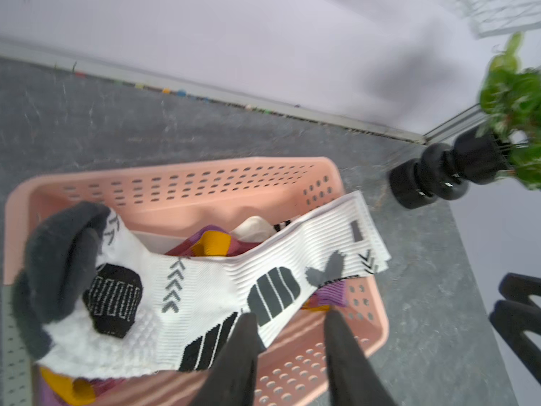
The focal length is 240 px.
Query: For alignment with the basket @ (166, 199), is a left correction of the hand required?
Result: Yep.
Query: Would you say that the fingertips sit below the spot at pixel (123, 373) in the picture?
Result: Nope.
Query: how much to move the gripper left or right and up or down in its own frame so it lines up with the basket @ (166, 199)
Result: 12.8 centimeters left; 4.0 centimeters down.
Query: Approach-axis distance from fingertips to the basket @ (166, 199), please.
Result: 16.6 centimeters.
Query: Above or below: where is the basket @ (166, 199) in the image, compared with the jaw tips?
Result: Above.
